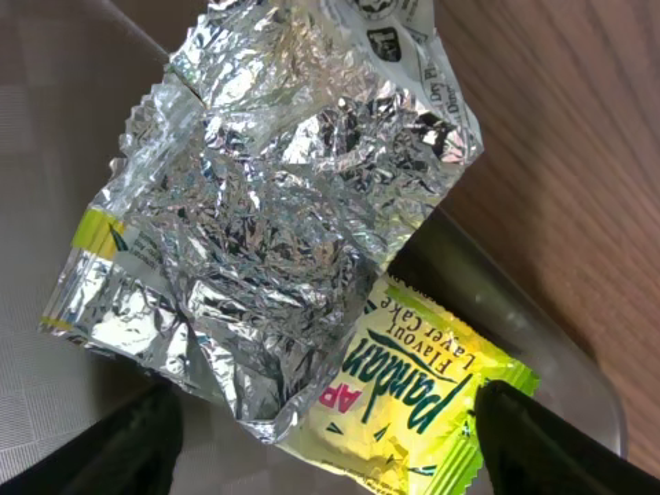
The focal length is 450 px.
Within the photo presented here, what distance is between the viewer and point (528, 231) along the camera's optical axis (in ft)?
0.483

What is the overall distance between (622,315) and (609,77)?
89 millimetres

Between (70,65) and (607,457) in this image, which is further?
(70,65)

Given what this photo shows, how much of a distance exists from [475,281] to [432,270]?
0.016 meters

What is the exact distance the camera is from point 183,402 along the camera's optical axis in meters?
0.110

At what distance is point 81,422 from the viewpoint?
0.332 ft

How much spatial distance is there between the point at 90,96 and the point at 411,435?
4.02 inches

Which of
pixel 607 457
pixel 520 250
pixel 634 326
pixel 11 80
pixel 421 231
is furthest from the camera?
pixel 634 326

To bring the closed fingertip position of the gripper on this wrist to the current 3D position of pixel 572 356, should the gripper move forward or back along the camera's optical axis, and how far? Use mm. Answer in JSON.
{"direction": "forward", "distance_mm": 56}

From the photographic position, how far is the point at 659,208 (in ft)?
0.564

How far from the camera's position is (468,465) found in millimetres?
106

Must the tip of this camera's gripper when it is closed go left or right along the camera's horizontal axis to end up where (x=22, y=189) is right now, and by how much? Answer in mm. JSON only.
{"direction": "left", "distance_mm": 61}

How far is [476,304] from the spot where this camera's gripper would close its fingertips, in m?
0.067

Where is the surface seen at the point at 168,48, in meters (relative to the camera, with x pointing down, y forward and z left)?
(-0.043, 0.095, 0.035)

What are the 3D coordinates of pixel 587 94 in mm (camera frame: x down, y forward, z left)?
(-51, 148, -85)

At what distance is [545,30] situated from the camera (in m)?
0.136

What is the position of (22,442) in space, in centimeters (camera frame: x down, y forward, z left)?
(4.3, 9.7, 6.8)

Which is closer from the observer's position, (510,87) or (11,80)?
(11,80)

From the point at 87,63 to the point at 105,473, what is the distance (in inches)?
3.07

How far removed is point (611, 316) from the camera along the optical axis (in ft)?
0.562

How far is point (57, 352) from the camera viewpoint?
9.7cm

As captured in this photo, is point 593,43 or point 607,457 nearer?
point 607,457

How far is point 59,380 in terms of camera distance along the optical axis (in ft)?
0.321

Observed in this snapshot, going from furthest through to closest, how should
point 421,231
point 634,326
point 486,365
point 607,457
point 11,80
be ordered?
point 634,326 > point 421,231 > point 486,365 > point 11,80 > point 607,457

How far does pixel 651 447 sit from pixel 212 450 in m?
0.194

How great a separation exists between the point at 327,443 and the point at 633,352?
14.8 centimetres

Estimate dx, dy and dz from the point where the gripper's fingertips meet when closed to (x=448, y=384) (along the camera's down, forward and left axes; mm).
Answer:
(-2, 9, -30)
